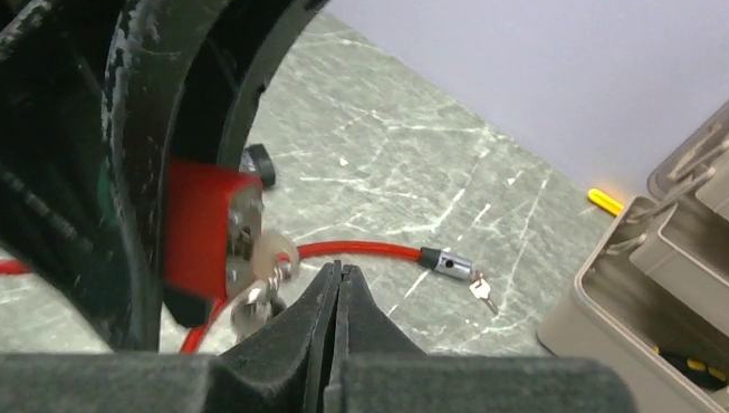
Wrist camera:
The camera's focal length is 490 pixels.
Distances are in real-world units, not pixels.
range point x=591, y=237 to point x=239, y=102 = 0.659 m
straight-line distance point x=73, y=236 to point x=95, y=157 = 0.025 m
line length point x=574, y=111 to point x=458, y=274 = 0.327 m
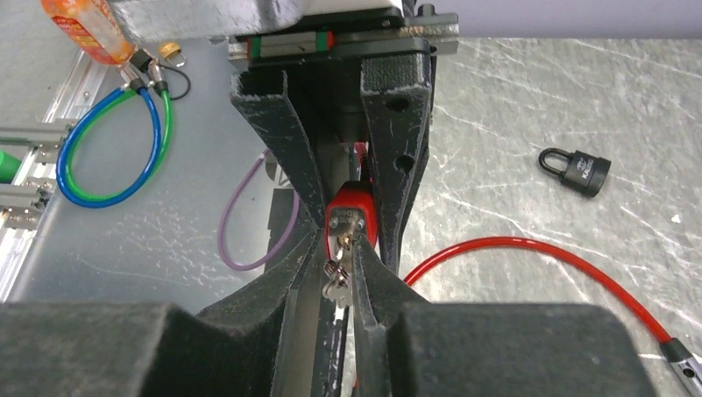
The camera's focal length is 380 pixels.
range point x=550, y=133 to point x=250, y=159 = 0.471 m
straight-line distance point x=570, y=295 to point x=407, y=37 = 0.487 m
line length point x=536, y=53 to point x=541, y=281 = 0.389 m
